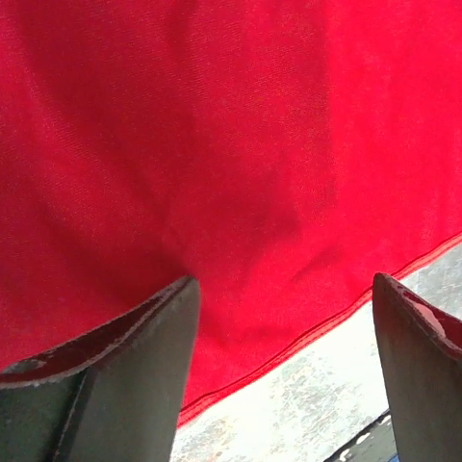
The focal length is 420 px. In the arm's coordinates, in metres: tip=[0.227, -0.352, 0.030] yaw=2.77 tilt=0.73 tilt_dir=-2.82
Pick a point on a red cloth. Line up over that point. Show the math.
Red cloth: pixel (262, 144)
Going straight down, the gripper lands at: (254, 262)
Gap right in the picture: about 0.004 m
Gap up in the picture: about 0.047 m
Picture right, in the arm's axes = (cos(yaw), sin(yaw)) = (cos(2.77), sin(2.77)) = (-0.932, 0.363)
Picture up, in the arm's axes = (-sin(yaw), cos(yaw)) = (-0.363, -0.932)
Move = gap right * picture right + gap up * picture up = 0.004 * (-0.932, 0.363) + 0.047 * (-0.363, -0.932) = (-0.021, -0.042) m
New position = tip + move = (0.227, -0.352) + (-0.021, -0.042) = (0.206, -0.394) m
Distance to move = sqrt((-0.021)^2 + (-0.042)^2) = 0.047 m
Lined up before the move (within 0.02 m)? 0.047 >= 0.02, so no
